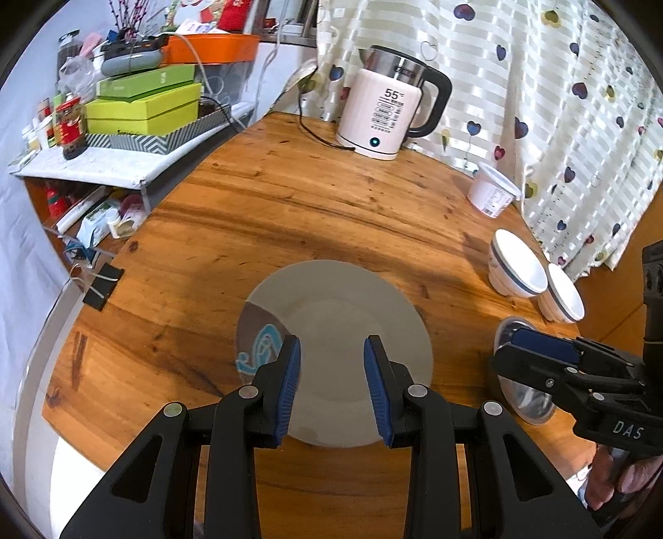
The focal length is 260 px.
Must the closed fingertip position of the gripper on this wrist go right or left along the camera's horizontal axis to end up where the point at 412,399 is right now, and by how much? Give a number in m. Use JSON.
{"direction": "right", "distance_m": 0.027}

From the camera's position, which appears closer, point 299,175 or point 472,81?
point 299,175

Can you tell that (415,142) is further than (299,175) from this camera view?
Yes

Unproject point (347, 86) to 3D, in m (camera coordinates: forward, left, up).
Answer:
(0.523, -0.045, 0.495)

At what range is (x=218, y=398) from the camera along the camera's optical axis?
0.16m

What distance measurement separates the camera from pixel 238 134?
42.1cm

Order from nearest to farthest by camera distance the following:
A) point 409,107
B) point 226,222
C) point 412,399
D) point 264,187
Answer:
1. point 412,399
2. point 226,222
3. point 264,187
4. point 409,107

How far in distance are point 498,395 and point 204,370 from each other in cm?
29.0

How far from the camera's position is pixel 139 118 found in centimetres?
27.9

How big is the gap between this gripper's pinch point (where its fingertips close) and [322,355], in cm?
6.5

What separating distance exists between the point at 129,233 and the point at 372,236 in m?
0.60

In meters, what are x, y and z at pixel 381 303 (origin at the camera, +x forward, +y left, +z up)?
(0.216, -0.045, -0.022)

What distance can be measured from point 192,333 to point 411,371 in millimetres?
177

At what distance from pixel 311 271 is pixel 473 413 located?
0.547ft

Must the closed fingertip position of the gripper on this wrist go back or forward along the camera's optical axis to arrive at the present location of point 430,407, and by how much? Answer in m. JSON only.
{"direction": "back", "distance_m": 0.062}

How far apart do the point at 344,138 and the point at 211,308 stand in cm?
44.4

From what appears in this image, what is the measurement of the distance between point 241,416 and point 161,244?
0.769 feet

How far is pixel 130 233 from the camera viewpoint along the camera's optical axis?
0.49 metres

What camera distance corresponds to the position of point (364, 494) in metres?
0.14

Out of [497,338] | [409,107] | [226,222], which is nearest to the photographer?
[497,338]

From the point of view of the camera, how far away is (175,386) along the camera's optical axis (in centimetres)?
15.4

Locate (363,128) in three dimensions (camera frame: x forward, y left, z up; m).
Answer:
(0.442, -0.067, 0.298)

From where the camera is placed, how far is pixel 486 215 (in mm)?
473

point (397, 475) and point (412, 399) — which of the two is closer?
point (412, 399)

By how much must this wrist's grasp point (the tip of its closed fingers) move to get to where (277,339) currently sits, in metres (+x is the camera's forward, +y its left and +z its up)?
(0.043, 0.037, -0.009)

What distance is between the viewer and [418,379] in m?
0.17

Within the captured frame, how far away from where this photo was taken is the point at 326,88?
533 millimetres
